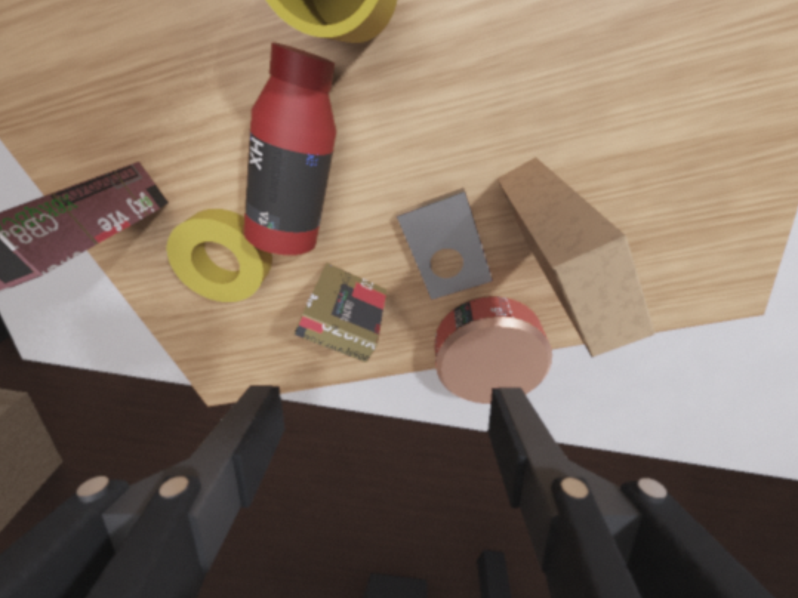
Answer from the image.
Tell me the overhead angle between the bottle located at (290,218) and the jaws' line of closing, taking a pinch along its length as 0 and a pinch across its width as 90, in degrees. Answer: 74
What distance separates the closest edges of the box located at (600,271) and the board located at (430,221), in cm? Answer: 2.1
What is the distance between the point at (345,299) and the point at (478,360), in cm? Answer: 10.4
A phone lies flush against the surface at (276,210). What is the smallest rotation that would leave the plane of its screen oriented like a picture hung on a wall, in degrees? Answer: 87
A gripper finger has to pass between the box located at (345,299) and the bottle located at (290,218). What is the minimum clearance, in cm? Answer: 2.2
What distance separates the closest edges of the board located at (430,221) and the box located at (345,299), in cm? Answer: 3.0
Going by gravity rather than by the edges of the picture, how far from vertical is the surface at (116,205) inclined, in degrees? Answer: 0
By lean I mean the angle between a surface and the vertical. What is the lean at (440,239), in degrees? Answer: 90
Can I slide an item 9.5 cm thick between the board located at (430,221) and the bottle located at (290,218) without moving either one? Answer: no
